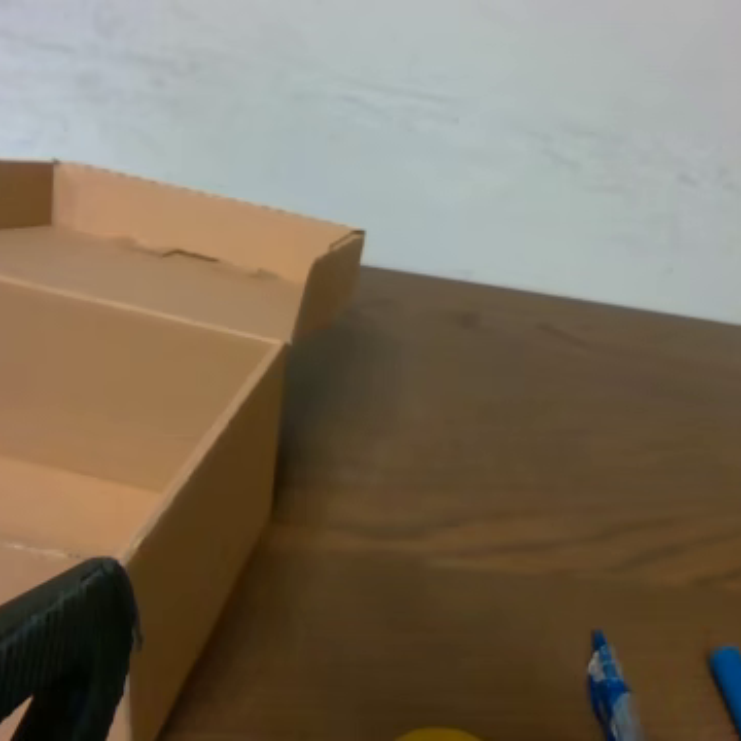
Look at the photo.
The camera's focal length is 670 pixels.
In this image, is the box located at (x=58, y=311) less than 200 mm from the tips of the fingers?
Nope
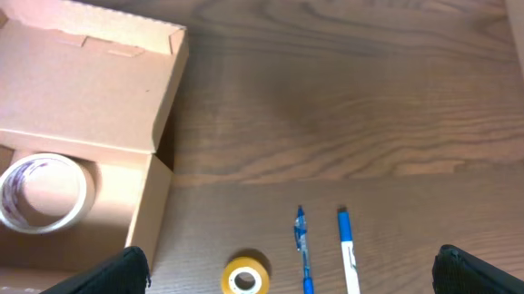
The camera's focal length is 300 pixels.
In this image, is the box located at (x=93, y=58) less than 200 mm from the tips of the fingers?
Nope
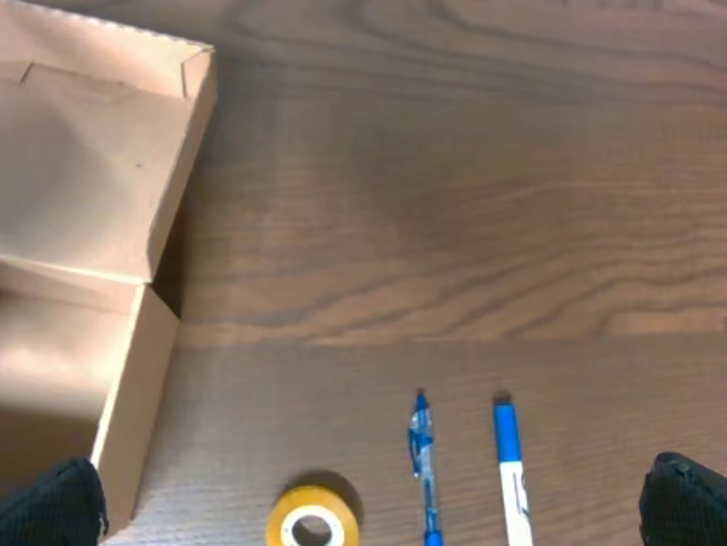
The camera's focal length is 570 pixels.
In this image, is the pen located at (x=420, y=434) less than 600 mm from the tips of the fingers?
Yep
